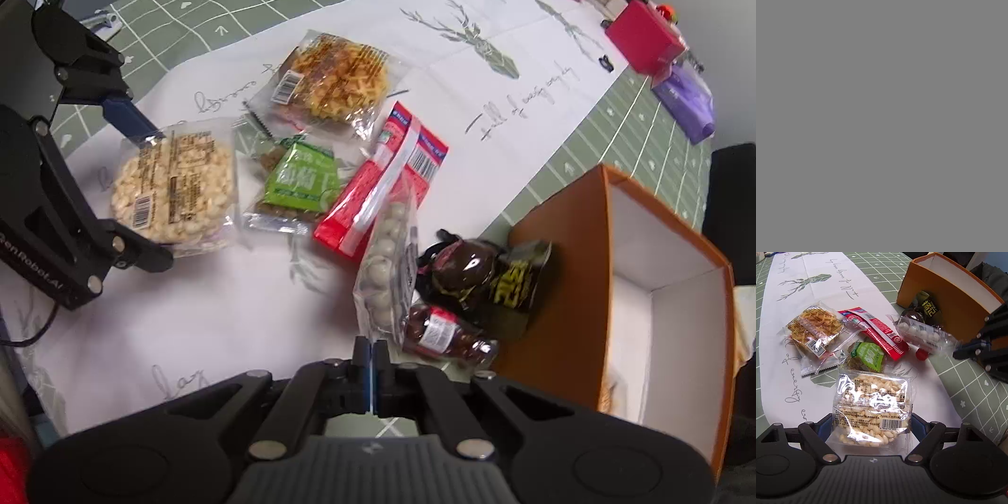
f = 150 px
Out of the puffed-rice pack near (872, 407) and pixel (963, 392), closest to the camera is the puffed-rice pack near (872, 407).
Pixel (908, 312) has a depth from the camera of 232 mm.
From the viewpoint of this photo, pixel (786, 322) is 230 mm away.
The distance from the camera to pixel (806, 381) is 200 mm.
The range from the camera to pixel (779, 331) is 220 mm.
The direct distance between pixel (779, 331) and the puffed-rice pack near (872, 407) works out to 239 mm.
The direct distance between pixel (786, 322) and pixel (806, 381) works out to 146 mm.
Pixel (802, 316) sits 198 mm from the camera.
